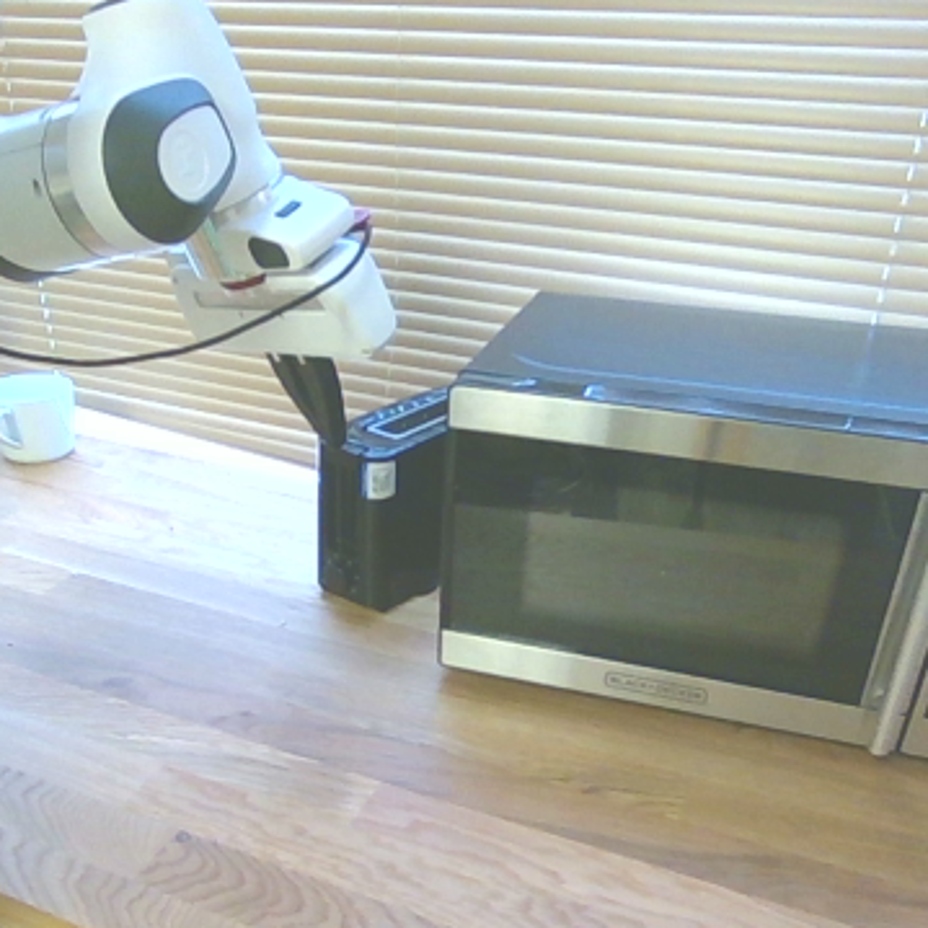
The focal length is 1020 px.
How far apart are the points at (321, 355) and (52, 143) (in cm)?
24.7
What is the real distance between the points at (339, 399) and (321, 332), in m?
0.09
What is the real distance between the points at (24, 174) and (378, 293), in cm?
23.3
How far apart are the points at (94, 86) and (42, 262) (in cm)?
11.2
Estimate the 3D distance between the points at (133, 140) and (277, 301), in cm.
18.5
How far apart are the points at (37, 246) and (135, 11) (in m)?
0.15
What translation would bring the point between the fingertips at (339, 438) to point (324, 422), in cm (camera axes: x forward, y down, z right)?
-2.3, -0.9, -1.1
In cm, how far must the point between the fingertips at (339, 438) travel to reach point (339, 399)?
4.2
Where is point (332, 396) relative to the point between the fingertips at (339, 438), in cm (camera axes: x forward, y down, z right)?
-4.3, -2.5, -0.4
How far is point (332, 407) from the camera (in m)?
0.81
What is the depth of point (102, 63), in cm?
58.5
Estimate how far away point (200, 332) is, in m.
0.82
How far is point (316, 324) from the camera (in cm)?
72.2
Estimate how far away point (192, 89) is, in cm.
59.2
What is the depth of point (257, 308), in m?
0.75
